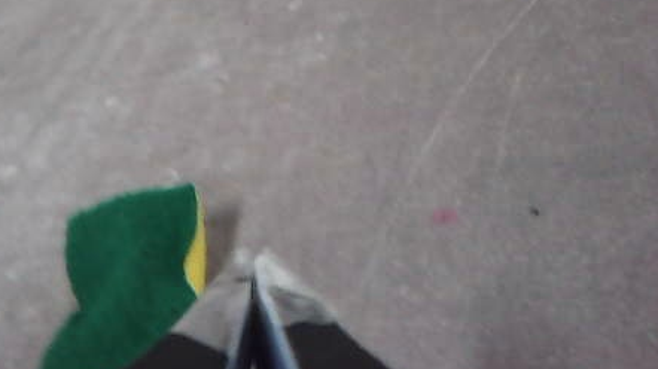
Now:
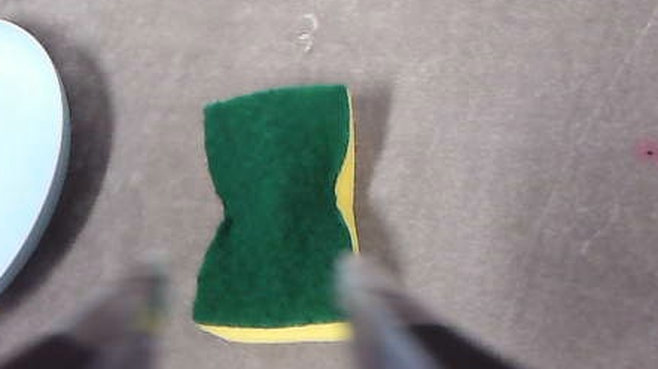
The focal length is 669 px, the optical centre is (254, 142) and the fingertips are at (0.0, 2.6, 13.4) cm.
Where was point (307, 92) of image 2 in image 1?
[161, 193]
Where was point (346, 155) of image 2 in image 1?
[194, 237]
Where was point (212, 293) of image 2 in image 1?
[57, 360]
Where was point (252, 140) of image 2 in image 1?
[109, 231]
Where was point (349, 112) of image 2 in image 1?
[198, 206]
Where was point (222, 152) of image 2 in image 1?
[81, 249]
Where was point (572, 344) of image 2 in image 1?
[404, 365]
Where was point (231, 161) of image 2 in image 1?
[88, 254]
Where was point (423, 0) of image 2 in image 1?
[263, 149]
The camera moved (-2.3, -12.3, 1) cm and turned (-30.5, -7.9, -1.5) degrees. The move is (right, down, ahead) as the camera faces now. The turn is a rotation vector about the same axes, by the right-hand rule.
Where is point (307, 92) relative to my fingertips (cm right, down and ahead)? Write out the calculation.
Match in image 1: (161, 193)
Lens distortion: small
Corrected for the turn = (161, 193) rotated by (30.5, 7.9, 1.5) degrees = (255, -187)
Disparity in y = -187 − 92 = -279 px
Pixels from centre = -187 − 142 = -329 px
Depth = (focal length × move down − pixels from centre × move ahead) ÷ disparity = (669 × (-12.3) − (-329) × 1) ÷ (-279) = (-8228.7 − (-329)) ÷ (-279) = -7899.7 ÷ (-279) = 28.3 cm
Right of the camera = (x − centre x) × depth ÷ focal length = (307 − 254) × 28.3 ÷ 669 = 2.2 cm
Down from the camera = (y − centre y) × depth ÷ focal length = (92 − 142) × 28.3 ÷ 669 = -2.1 cm
From the fingertips = (right, down, depth) − fingertips = (2.2, -2.1, 28.3) − (0.0, 2.6, 13.4) = (2.2, -4.7, 14.9) cm
Between the fingers? no
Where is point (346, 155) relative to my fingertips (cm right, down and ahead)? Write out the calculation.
Match in image 1: (194, 237)
Lens distortion: small
Corrected for the turn = (194, 237) rotated by (30.5, 7.9, 1.5) degrees = (290, -135)
Disparity in y = -135 − 155 = -290 px
Pixels from centre = -135 − 142 = -277 px
Depth = (focal length × move down − pixels from centre × move ahead) ÷ disparity = (669 × (-12.3) − (-277) × 1) ÷ (-290) = (-8228.7 − (-277)) ÷ (-290) = -7951.7 ÷ (-290) = 27.4 cm
Right of the camera = (x − centre x) × depth ÷ focal length = (346 − 254) × 27.4 ÷ 669 = 3.8 cm
Down from the camera = (y − centre y) × depth ÷ focal length = (155 − 142) × 27.4 ÷ 669 = 0.5 cm
From the fingertips = (right, down, depth) − fingertips = (3.8, 0.5, 27.4) − (0.0, 2.6, 13.4) = (3.8, -2.1, 14.0) cm
Between the fingers? no
